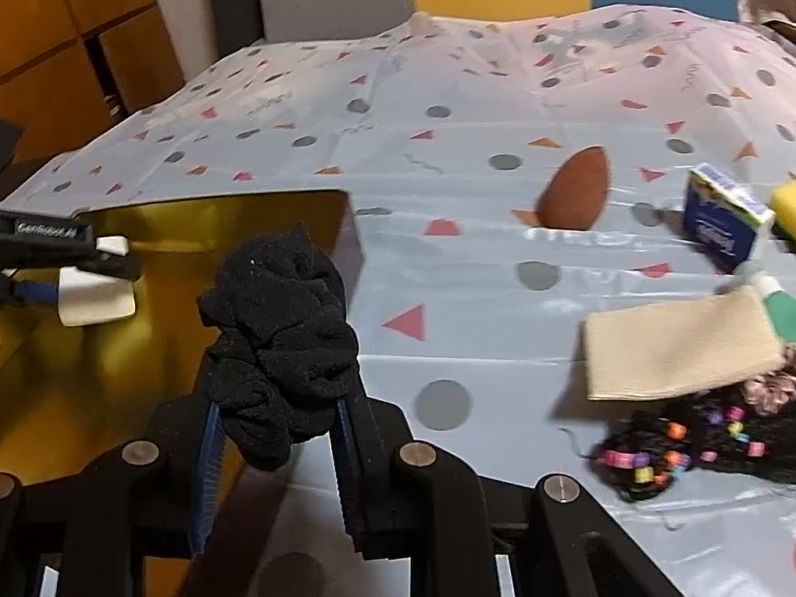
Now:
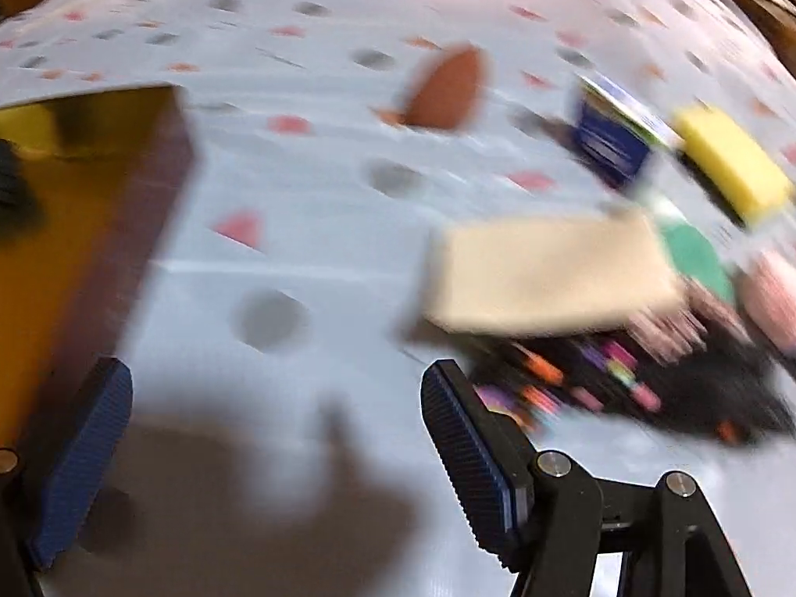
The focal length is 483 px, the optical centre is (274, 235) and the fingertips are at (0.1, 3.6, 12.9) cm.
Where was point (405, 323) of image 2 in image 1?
[562, 404]
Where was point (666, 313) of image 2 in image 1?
[768, 372]
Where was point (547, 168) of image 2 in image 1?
[666, 256]
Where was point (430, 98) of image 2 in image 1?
[560, 198]
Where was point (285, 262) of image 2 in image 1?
[453, 354]
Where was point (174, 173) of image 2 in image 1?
[351, 273]
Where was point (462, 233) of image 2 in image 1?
[604, 322]
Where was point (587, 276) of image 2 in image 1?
[706, 348]
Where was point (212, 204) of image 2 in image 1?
[382, 302]
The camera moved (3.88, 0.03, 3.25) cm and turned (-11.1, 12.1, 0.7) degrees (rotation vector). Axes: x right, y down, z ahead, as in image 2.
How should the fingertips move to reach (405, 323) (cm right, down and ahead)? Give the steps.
In image 1: (562, 404)
Lens distortion: too large to triangulate
Depth ≈ 21.1 cm
Right of the camera ≈ 5.9 cm
Down from the camera ≈ 4.0 cm
Offset = (right, down, depth) - fingertips = (5.9, 4.0, 21.1) - (0.1, 3.6, 12.9) = (5.8, 0.4, 8.2) cm
Would the fingertips close on that exact spot? no
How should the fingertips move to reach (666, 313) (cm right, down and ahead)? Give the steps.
In image 1: (768, 372)
Lens distortion: too large to triangulate
Depth ≈ 15.3 cm
Right of the camera ≈ 16.7 cm
Down from the camera ≈ 3.3 cm
Offset = (right, down, depth) - fingertips = (16.7, 3.3, 15.3) - (0.1, 3.6, 12.9) = (16.6, -0.3, 2.4) cm
Would the fingertips close on that exact spot? no
